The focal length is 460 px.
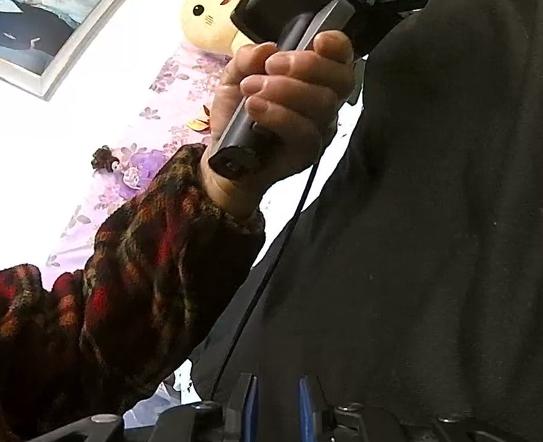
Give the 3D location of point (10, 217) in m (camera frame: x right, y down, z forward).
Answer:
(-0.972, -0.039, 1.531)

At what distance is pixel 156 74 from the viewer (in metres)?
1.711

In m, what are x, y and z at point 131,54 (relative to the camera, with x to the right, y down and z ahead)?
(-0.562, -0.681, 1.726)

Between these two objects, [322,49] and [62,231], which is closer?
[322,49]

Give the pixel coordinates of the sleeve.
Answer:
(5,318)

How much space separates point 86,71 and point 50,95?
0.565 feet

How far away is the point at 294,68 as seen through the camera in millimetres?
244

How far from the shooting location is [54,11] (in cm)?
170.3

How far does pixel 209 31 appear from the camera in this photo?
1.470 meters

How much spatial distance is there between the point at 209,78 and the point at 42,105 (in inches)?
26.64

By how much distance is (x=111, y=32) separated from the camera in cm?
173.4

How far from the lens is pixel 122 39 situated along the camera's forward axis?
1.734 meters

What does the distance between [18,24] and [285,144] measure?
1.968 m

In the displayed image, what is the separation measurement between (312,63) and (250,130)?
0.050 metres

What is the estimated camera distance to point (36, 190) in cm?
156.2

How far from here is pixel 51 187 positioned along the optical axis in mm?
1571
